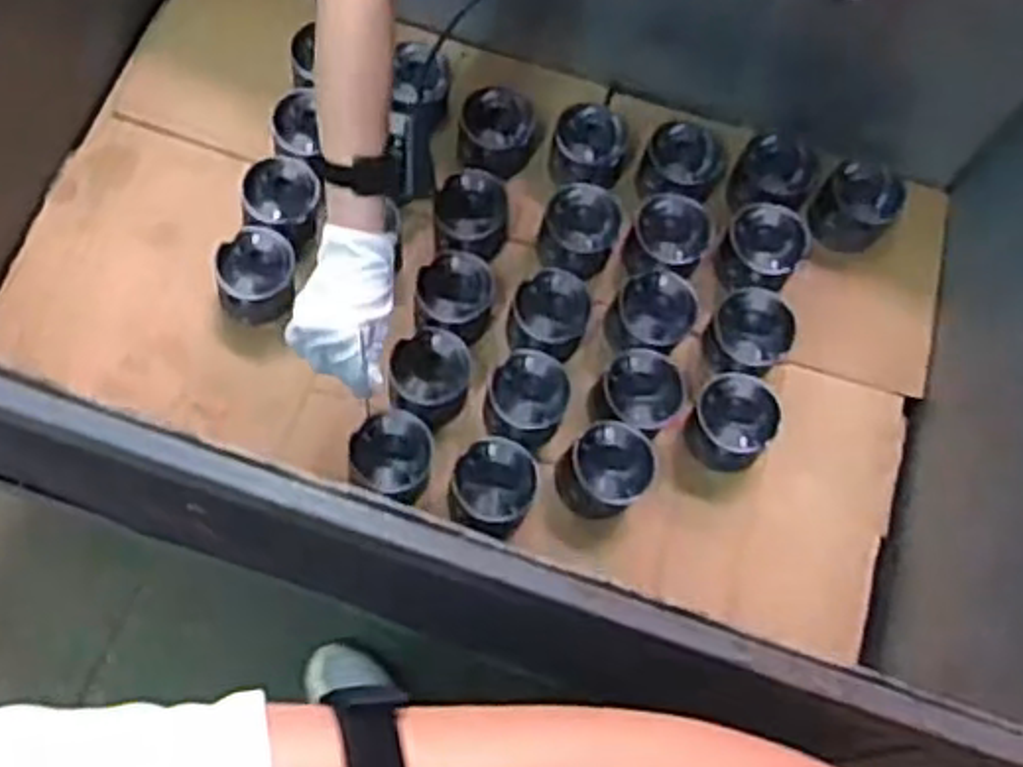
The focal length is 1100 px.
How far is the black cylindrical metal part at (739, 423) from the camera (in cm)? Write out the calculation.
Edge pixels: (729, 372), (729, 474)
True size: about 11.2 cm
Size in the image = 474 - 372 = 102 px
Depth = focal length * true size / size in the image = 1100 * 11.2 / 102 = 120.8 cm
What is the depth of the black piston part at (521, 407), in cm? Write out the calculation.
Edge pixels: (531, 350), (531, 452)
True size: about 11.1 cm
Size in the image = 452 - 350 = 102 px
Depth = focal length * true size / size in the image = 1100 * 11.1 / 102 = 119.7 cm
